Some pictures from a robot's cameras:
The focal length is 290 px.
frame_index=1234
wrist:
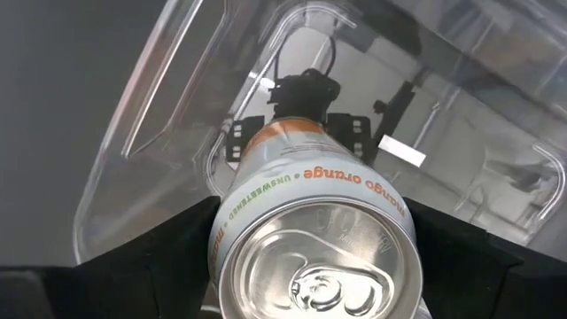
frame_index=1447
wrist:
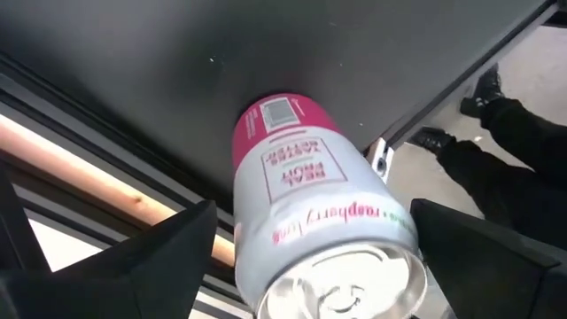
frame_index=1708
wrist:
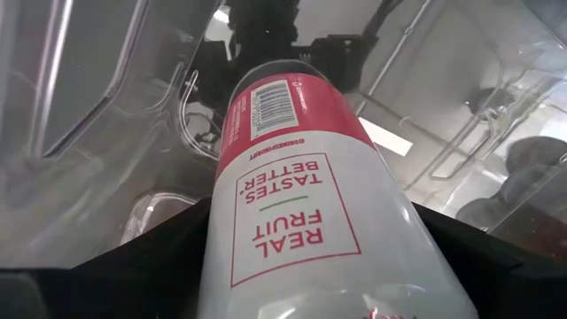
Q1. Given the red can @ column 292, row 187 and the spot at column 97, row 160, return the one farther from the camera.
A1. The spot at column 97, row 160

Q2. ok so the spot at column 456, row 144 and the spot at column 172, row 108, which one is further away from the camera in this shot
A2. The spot at column 456, row 144

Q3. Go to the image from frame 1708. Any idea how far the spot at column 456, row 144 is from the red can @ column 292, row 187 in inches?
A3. 5.3 in

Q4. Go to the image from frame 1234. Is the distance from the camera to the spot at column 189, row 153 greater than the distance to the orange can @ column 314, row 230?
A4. Yes

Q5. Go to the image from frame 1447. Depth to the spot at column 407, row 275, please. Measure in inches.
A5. 3.6 in

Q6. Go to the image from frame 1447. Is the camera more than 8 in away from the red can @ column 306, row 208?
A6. No

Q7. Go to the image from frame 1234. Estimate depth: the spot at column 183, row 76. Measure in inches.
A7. 7.0 in

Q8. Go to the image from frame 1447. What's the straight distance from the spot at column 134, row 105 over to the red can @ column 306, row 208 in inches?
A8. 5.3 in

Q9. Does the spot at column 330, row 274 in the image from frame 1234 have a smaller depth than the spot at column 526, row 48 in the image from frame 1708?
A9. Yes

